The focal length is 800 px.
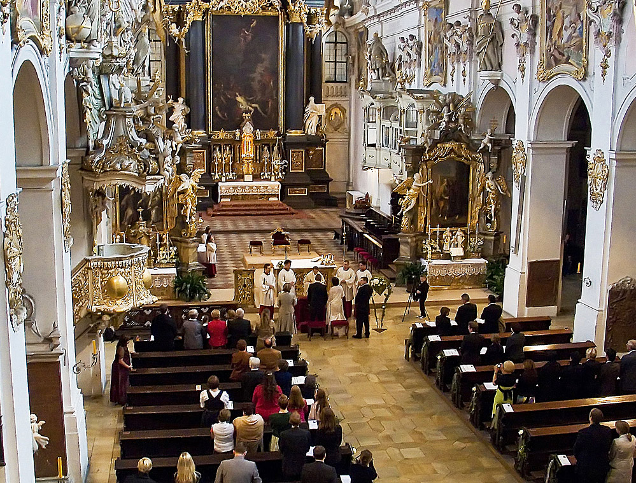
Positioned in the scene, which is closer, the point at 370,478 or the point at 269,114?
the point at 370,478

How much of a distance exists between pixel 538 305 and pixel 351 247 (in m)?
8.00

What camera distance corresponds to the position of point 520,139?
18.3 meters

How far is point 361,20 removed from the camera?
32.6 metres

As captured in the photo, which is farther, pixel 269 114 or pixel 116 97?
pixel 269 114

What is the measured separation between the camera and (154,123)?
1861 cm

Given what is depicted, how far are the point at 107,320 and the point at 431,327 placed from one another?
625 centimetres

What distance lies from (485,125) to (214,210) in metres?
13.6

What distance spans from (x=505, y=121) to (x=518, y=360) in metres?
9.51

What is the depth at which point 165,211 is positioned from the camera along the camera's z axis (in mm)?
20469

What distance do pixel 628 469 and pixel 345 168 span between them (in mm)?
27197

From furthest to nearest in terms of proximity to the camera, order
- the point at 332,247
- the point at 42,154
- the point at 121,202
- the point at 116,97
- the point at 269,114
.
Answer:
1. the point at 269,114
2. the point at 332,247
3. the point at 121,202
4. the point at 116,97
5. the point at 42,154

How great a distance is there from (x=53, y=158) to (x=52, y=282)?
1557 millimetres

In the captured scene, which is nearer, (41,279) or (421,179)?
(41,279)

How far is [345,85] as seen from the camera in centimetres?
3538

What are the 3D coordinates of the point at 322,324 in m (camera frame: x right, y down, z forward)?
(0.10, 1.78, 17.27)

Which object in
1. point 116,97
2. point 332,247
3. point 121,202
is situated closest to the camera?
point 116,97

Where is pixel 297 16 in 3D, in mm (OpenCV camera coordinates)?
(-853, -9407, 33688)

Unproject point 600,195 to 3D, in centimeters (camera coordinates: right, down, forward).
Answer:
(530, -87, 1513)

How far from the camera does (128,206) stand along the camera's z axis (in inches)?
786

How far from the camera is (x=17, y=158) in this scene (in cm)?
975

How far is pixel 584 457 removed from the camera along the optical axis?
960cm

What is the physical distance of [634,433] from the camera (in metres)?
10.8
